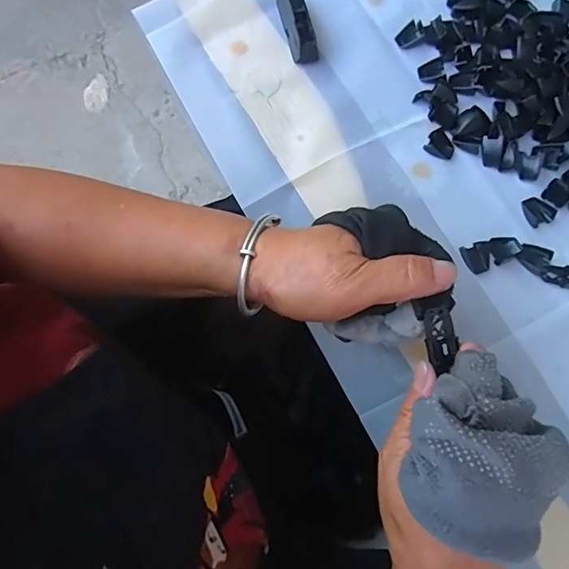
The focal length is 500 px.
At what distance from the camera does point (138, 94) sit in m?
0.93

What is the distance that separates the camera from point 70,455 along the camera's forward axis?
0.22 metres

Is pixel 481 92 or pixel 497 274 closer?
pixel 497 274

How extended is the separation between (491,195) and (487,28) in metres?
0.16

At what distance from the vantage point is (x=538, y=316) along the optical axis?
36.5 cm

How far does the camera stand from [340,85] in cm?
41.2

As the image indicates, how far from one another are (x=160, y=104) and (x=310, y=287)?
0.79 m

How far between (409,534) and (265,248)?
160mm

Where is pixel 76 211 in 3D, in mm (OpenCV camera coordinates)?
(-119, -42, 289)

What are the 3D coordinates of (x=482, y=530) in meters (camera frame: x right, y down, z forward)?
(0.089, 0.111, 0.230)

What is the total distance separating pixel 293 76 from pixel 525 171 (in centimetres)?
20.4

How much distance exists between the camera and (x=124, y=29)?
3.176 feet

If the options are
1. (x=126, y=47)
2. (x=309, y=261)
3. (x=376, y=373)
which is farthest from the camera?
(x=126, y=47)

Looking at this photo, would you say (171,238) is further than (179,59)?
No

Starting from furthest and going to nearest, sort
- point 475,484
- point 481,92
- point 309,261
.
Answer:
point 481,92, point 309,261, point 475,484

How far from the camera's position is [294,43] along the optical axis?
0.41 m

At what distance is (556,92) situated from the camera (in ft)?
1.29

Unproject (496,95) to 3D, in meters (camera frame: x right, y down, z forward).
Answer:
(0.176, -0.157, 0.409)

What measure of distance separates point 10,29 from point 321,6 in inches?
32.60

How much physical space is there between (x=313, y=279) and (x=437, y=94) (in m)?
0.24

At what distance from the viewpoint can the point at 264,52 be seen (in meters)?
0.42

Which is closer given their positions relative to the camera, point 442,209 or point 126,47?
point 442,209

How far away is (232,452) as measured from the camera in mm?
322
